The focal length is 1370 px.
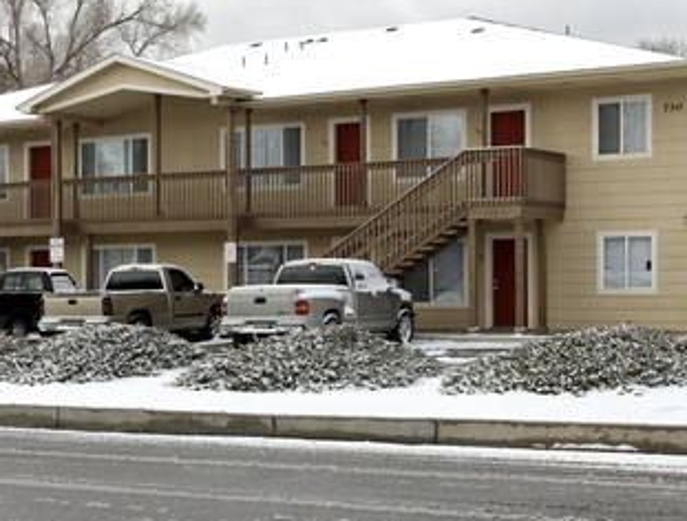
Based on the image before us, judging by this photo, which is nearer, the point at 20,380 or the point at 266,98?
the point at 20,380

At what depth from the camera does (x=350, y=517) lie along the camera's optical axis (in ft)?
29.9

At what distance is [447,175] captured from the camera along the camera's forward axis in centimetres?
2950

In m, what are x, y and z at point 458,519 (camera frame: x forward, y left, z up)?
(9.00, -0.75, -1.69)

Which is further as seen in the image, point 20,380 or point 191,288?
point 191,288

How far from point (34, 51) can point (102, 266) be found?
29.6 m

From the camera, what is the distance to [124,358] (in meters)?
18.0

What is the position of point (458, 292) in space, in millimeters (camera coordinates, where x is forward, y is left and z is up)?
(31586, -2656, -735)

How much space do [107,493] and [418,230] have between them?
768 inches

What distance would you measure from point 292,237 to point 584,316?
8.03 m

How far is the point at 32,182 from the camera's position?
120 ft

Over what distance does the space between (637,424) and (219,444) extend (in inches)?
158

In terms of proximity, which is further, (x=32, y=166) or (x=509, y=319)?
(x=32, y=166)

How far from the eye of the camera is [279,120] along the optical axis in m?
35.0

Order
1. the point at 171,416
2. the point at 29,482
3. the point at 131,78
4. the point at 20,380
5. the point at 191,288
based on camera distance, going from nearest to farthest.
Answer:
1. the point at 29,482
2. the point at 171,416
3. the point at 20,380
4. the point at 191,288
5. the point at 131,78

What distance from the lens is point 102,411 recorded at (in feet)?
49.5

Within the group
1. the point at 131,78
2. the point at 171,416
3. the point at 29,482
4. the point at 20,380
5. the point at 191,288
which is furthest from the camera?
the point at 131,78

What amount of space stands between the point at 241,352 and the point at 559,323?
14456 millimetres

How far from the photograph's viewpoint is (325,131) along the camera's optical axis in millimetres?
34267

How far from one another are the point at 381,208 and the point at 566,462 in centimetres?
1993

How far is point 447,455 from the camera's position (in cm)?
1218

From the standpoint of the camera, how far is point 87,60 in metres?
64.7

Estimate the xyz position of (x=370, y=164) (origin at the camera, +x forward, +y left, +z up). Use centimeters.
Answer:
(3134, -61, 221)
